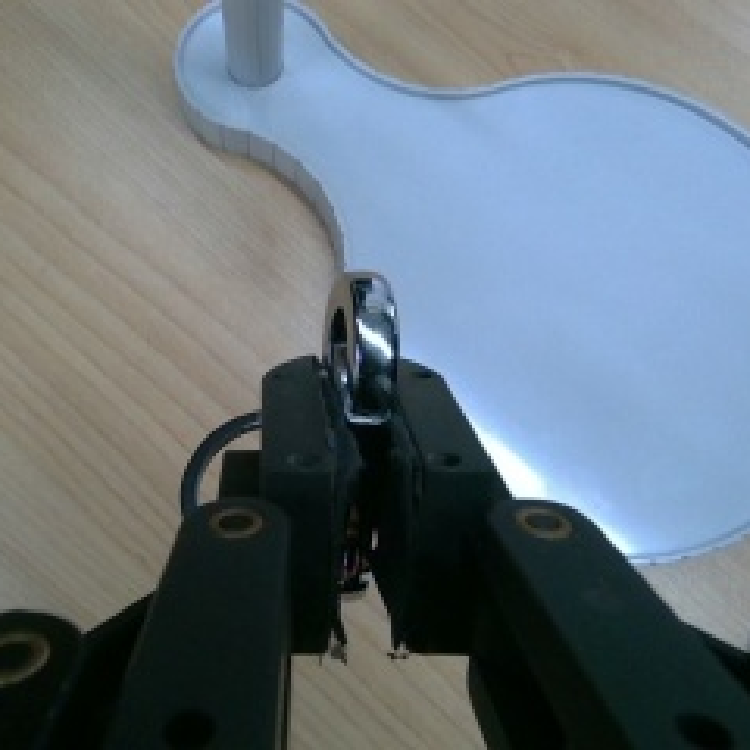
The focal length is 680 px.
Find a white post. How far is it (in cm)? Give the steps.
Pixel: (260, 67)
Opposite edges: (226, 43), (282, 43)
Apparent span = 282 - 226 = 56 px
Real span ~ 1.9 cm
Depth = focal length * real span / apparent span = 680 * 1.9 / 56 = 23.1 cm
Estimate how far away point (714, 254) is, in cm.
22.9
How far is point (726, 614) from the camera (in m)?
0.214
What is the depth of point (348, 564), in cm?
9.6
